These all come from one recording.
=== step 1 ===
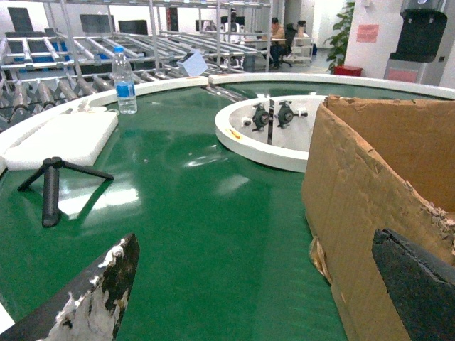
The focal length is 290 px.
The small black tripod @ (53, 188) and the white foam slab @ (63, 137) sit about 0.260 m from each other.
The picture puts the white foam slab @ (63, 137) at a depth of 0.713 m.
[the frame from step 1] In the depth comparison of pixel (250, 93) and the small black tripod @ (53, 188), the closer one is the small black tripod @ (53, 188).
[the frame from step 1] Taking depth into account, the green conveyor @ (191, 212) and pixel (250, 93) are 0.899 m apart.
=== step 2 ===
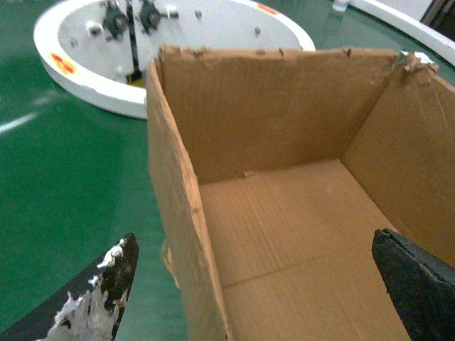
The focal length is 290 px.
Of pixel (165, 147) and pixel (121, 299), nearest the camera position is pixel (121, 299).
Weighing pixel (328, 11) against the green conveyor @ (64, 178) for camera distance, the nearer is the green conveyor @ (64, 178).
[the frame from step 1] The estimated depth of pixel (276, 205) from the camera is 0.527 m.
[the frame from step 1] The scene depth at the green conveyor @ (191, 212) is 0.510 m.
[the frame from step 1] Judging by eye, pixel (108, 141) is 0.789 m from the camera.
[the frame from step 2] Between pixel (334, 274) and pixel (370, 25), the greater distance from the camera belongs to pixel (370, 25).
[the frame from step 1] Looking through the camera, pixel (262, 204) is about 0.532 m away.
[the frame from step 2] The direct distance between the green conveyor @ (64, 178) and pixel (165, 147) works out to 0.254 m.
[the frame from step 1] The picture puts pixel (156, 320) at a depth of 0.330 m.
